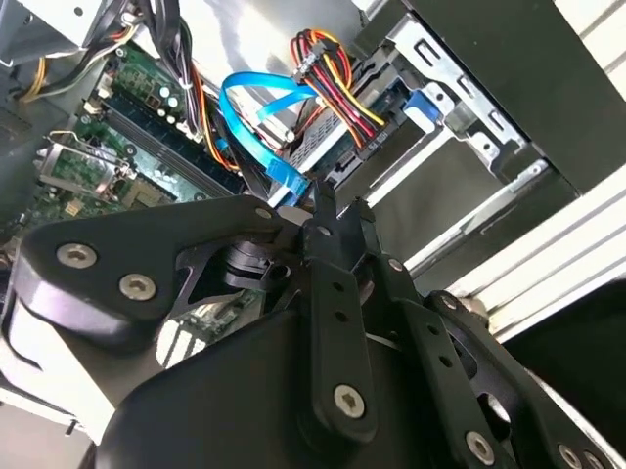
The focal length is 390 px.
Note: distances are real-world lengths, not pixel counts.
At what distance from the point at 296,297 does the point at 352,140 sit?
13.0 centimetres

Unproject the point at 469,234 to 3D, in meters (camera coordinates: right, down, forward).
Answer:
(0.084, 0.001, 0.204)

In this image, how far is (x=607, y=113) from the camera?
16.4cm

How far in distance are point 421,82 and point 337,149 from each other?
56mm

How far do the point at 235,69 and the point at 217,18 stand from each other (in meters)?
0.040

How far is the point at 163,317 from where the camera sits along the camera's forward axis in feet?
0.221

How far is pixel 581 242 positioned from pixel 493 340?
1.258 ft

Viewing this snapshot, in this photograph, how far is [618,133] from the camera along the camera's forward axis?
0.554 feet

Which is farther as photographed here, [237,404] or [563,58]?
[563,58]

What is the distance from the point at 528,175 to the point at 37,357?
20.2 centimetres

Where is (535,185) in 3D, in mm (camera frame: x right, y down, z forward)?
(108, -23, 186)

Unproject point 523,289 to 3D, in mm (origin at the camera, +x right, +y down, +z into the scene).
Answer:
(248, 67, 449)

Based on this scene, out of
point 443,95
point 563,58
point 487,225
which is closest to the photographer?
point 563,58

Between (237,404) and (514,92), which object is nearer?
(237,404)

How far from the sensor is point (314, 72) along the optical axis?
18.5 cm

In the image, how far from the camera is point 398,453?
0.216 feet

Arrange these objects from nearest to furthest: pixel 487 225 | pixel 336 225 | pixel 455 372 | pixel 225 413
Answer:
pixel 225 413, pixel 455 372, pixel 336 225, pixel 487 225

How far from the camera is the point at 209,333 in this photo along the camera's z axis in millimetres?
488

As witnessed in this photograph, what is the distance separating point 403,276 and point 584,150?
0.391 feet

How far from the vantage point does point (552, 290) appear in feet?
1.463

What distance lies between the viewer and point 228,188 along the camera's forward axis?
1.118 feet

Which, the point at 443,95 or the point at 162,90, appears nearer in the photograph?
the point at 443,95

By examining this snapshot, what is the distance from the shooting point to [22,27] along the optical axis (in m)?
0.186
